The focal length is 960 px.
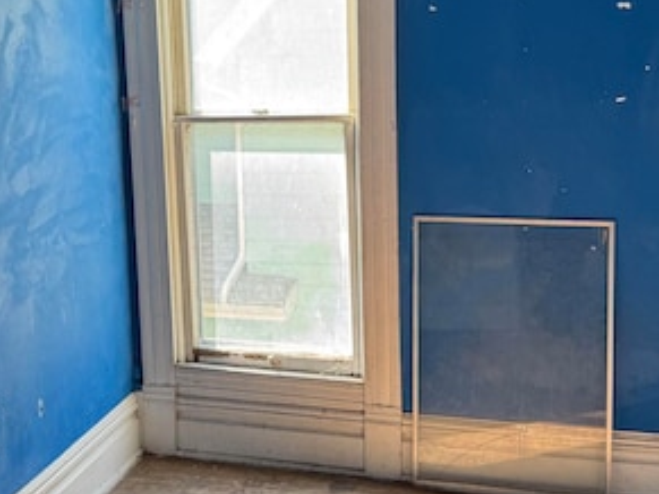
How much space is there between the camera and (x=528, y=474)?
9.71 ft

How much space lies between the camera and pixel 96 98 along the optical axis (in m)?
2.83

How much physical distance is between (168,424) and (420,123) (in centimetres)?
130

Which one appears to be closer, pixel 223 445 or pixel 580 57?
pixel 580 57

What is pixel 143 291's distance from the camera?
312 cm

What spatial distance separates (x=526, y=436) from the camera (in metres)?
2.94

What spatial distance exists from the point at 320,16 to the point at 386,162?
482 millimetres

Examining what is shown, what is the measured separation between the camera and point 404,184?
2.88 meters

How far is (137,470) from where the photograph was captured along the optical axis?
10.2ft

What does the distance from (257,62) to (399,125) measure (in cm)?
49

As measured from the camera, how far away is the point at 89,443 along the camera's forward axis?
113 inches

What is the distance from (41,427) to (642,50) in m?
1.95

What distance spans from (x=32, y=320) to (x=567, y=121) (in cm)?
158

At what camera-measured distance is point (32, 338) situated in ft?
8.38

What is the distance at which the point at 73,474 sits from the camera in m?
2.77

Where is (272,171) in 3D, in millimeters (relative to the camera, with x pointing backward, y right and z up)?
(-2995, -180, 241)

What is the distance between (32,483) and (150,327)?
71cm

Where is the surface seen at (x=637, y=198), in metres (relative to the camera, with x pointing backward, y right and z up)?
(-2.74, 0.87, 0.14)

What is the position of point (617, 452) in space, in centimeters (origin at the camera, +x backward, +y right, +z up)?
(-289, 84, -59)
